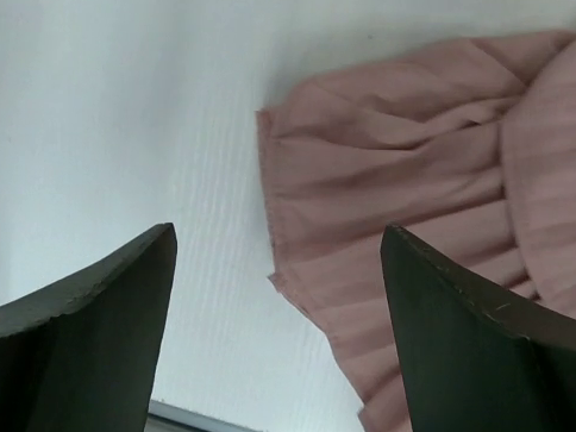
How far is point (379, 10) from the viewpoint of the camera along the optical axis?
0.865 feet

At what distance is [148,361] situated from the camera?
126mm

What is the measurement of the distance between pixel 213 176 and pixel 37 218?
0.13 m

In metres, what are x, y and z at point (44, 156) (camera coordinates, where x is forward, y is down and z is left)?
(0.317, -0.041, 0.165)

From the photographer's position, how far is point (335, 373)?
28.5 centimetres

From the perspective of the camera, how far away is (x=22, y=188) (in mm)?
323

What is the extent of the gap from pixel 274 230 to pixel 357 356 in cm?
8.6

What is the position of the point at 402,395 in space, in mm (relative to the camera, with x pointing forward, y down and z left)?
(259, 98, -63)

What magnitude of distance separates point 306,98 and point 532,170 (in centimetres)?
12.1

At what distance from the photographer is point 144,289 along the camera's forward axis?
0.399 ft

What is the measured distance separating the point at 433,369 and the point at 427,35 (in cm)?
20.6

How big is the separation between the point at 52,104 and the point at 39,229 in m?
0.09

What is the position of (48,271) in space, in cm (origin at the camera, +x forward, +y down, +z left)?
(32.3, 3.8, 16.6)

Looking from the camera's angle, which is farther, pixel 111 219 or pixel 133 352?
pixel 111 219

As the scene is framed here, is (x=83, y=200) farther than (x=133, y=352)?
Yes

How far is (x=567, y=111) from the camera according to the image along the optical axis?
0.22 meters

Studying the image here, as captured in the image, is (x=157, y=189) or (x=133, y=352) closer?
(x=133, y=352)

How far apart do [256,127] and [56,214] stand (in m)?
0.15

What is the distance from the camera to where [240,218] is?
290mm

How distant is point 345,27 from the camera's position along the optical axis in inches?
10.56

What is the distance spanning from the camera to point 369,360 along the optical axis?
10.36 inches
